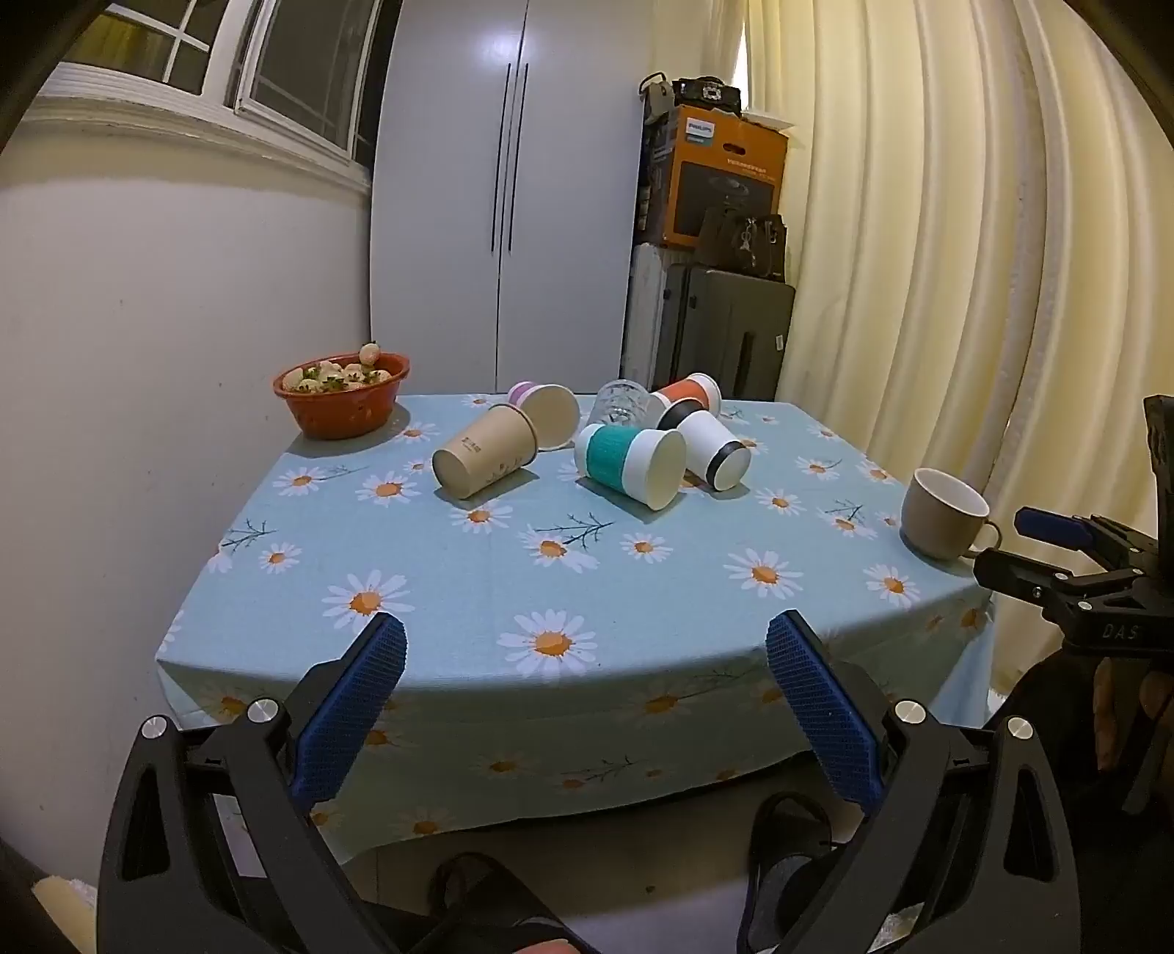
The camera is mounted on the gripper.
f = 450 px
Input: What width must the gripper clear to close on the tan cup at x=499, y=442 in centimeters? Round it.
Output: 6 centimeters
Input: Is the teal-banded cup at x=633, y=461's width under 10 centimeters? True or false?
Output: True
Input: Could you tell me how long the tan cup at x=499, y=442 is in the real world in centimeters? Round it.
Output: 10 centimeters
Input: Longest visible extent of the teal-banded cup at x=633, y=461 in centimeters? Round it.
Output: 10 centimeters
